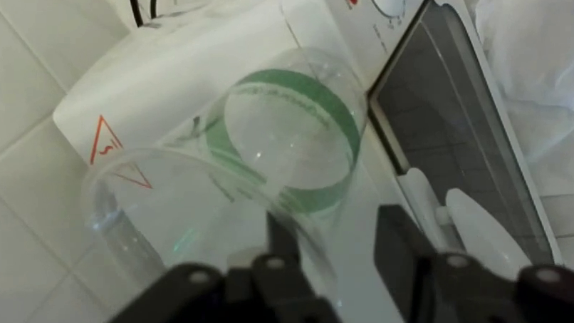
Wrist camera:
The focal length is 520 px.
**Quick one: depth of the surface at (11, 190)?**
41.3 centimeters

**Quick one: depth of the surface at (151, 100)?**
29.6 centimeters

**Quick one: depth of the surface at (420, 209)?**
26.6 centimeters

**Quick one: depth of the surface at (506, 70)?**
39.8 centimeters

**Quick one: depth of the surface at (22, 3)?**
46.1 centimeters

